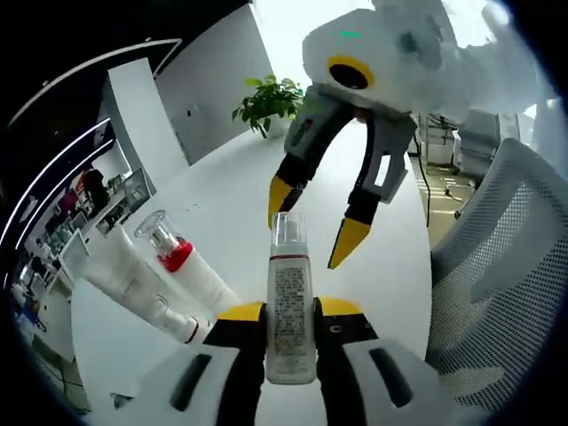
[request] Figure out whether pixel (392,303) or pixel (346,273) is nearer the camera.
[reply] Pixel (392,303).
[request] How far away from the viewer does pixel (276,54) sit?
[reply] 176.5 cm.
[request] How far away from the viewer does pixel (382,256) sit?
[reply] 23.1 cm.
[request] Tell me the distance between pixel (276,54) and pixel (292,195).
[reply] 258.8 cm.
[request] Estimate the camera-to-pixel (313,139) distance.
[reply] 13.9 cm.
